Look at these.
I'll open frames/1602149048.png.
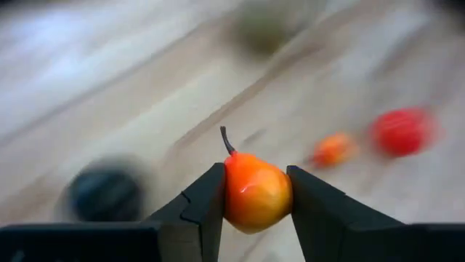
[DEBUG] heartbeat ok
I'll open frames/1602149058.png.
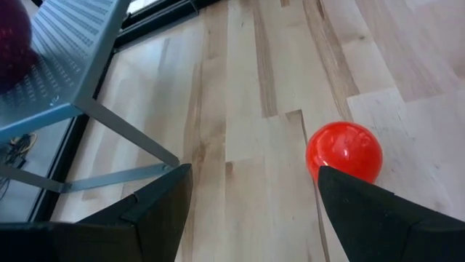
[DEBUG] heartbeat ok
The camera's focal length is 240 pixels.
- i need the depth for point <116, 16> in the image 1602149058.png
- 0.227 metres
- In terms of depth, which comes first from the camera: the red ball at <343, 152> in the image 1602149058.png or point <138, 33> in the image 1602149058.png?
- the red ball at <343, 152> in the image 1602149058.png
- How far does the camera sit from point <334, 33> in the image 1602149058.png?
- 0.276 metres
